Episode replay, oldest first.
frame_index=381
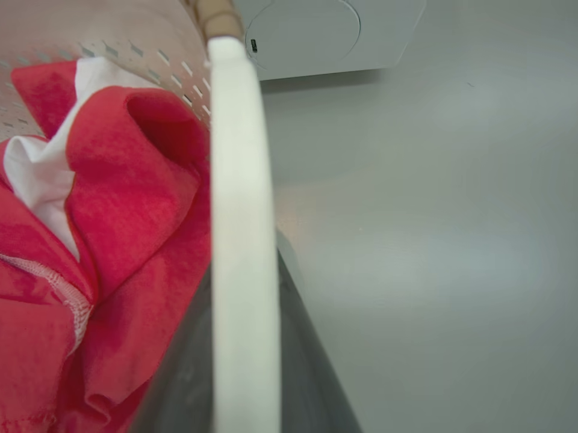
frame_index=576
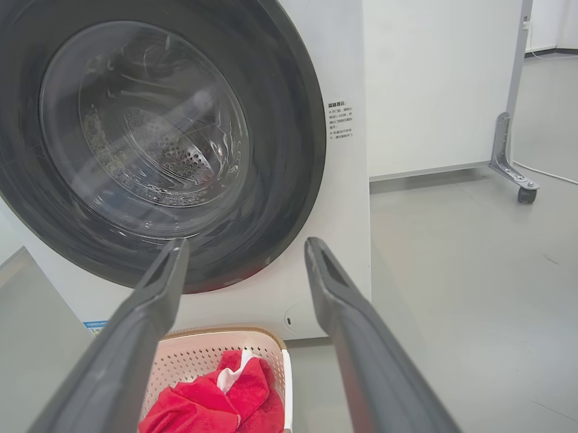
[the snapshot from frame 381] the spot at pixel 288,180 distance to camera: 202mm
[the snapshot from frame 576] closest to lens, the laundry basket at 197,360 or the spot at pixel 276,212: the spot at pixel 276,212
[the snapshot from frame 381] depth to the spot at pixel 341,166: 199mm
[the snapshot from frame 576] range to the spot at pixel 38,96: 370mm
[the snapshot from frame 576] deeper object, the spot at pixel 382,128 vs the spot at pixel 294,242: the spot at pixel 382,128
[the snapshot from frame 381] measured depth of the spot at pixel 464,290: 177mm
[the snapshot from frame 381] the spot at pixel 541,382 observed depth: 168mm
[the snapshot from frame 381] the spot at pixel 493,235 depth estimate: 181mm
